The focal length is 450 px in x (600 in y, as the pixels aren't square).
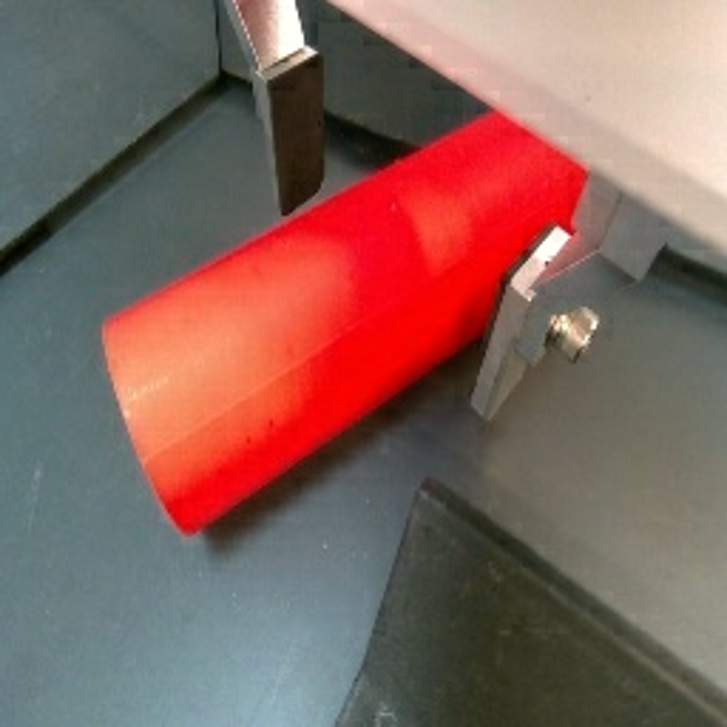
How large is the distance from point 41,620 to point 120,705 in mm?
33

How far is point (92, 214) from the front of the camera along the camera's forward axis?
0.22 metres

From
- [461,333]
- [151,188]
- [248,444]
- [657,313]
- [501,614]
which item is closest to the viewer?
[501,614]

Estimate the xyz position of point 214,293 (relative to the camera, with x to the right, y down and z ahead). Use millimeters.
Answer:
(-35, -14, 112)

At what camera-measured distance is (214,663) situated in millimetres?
117

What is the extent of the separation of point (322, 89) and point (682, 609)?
15.1 cm

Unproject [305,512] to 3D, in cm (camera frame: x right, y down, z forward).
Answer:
(-1.5, 3.3, 13.6)

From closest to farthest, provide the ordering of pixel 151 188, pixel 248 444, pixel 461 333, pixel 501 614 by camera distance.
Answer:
pixel 501 614 < pixel 248 444 < pixel 461 333 < pixel 151 188

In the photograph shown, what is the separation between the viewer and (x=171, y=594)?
0.13 metres

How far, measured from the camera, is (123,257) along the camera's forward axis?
0.654 feet

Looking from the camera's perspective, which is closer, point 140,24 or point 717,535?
point 717,535

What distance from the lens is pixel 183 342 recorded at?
106mm

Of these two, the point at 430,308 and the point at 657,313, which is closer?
the point at 430,308

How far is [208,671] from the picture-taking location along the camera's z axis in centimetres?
11.6

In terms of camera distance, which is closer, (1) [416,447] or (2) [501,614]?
(2) [501,614]

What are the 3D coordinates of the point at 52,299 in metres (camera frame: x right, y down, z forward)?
(-0.130, -0.022, 0.190)

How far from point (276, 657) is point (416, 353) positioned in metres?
0.07

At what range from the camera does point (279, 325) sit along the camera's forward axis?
11.0 centimetres

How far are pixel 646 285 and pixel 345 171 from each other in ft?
0.44

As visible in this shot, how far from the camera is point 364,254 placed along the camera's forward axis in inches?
4.63

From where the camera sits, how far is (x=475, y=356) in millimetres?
158

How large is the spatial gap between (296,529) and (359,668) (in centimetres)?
3.4

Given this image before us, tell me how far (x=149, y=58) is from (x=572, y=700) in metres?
0.27
